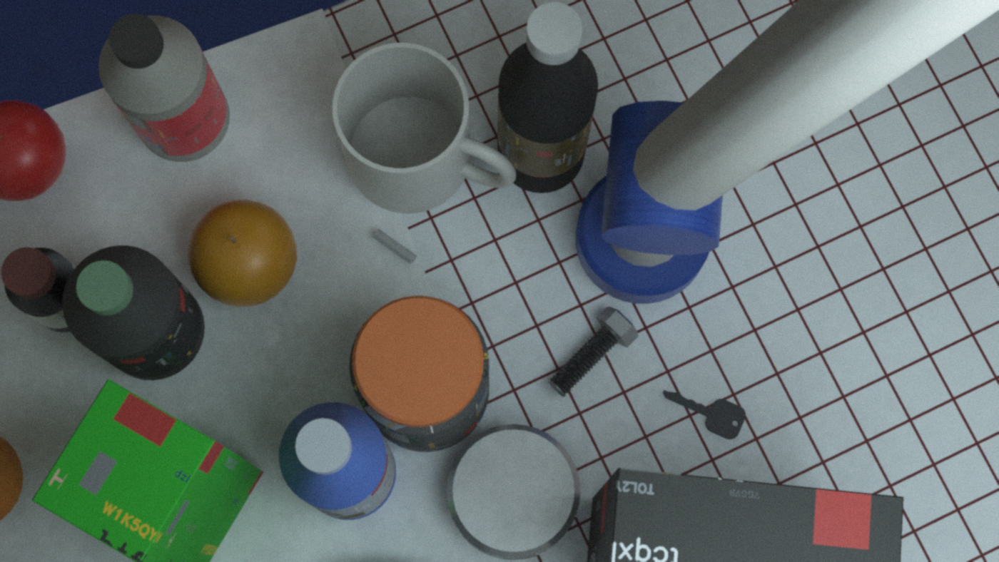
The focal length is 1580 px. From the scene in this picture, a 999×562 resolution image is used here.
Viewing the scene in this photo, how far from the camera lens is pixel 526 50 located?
34.91 inches

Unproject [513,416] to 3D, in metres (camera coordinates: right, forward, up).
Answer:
(0.009, 1.046, -0.089)

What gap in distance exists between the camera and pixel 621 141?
2.980 feet

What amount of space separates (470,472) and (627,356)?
0.448 ft

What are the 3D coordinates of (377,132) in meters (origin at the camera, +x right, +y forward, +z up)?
(-0.084, 1.080, 0.102)

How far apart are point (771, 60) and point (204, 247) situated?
1.447 feet

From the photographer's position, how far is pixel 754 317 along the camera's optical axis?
106.0 centimetres

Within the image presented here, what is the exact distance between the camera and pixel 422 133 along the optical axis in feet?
3.545

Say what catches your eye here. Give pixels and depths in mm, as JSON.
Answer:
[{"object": "mug", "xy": [409, 129], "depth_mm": 1081}, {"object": "bottle", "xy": [337, 461], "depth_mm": 871}]

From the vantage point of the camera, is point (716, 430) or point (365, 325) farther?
point (716, 430)

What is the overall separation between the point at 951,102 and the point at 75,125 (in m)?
0.604

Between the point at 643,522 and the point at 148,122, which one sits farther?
the point at 148,122

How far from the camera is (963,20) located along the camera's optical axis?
1.926 feet

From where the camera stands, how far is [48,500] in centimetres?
84.4

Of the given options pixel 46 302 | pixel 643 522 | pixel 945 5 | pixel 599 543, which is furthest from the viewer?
pixel 46 302

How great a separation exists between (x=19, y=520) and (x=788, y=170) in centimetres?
56.3

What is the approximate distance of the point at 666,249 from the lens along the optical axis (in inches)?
36.81

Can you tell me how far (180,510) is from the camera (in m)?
0.863
